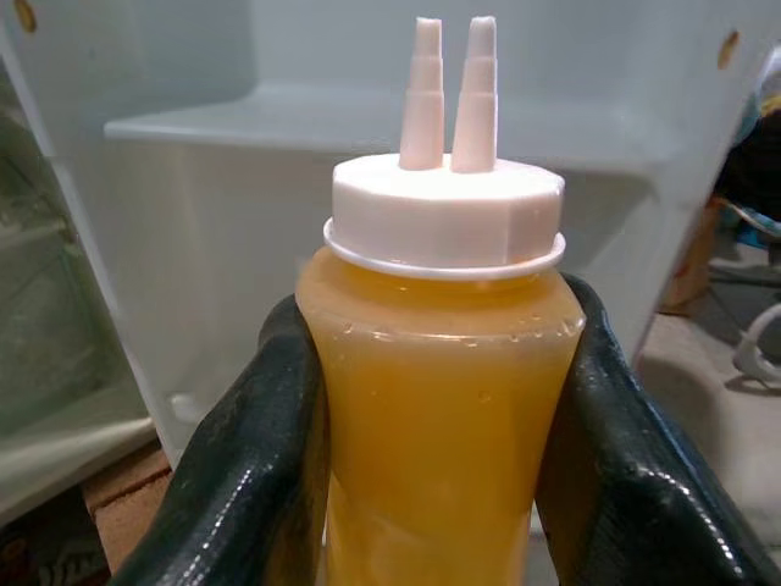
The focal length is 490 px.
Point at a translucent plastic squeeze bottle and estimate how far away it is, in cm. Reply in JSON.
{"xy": [446, 322], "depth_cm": 6.1}
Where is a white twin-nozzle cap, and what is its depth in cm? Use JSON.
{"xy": [421, 213], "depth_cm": 6.1}
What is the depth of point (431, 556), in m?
0.077
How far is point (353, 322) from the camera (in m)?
0.064
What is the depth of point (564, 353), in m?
0.065
